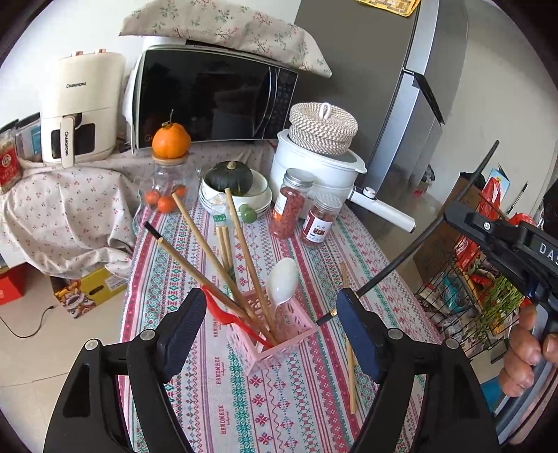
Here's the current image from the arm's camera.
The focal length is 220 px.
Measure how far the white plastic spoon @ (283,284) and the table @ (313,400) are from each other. Best guess: 180 millimeters.
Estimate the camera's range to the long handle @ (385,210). Maybe 519 millimeters.
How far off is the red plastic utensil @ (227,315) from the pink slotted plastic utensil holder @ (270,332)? Roughly 92 millimeters in a straight line.
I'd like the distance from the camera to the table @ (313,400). The table @ (313,400) sits about 228 millimeters away.
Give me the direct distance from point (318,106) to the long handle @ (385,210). About 326 millimeters.
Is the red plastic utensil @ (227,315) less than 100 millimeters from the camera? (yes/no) no
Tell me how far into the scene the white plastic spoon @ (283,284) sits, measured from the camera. It's 236 millimeters away.
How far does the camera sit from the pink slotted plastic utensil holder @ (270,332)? 241 millimeters from the camera.
